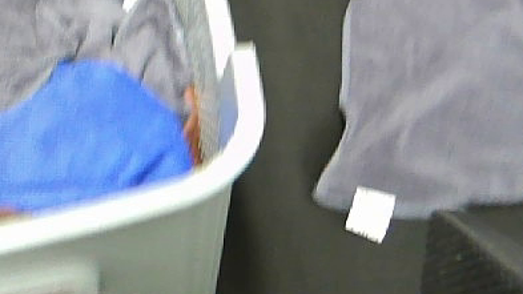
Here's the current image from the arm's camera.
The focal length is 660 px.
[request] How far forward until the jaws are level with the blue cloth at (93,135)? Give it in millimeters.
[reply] Approx. 265 millimeters.
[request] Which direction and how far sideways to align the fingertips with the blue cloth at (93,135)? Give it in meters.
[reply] Roughly 0.061 meters to the left for the blue cloth at (93,135).
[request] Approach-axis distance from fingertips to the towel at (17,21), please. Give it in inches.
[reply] Approximately 14.2 inches.
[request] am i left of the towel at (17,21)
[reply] no
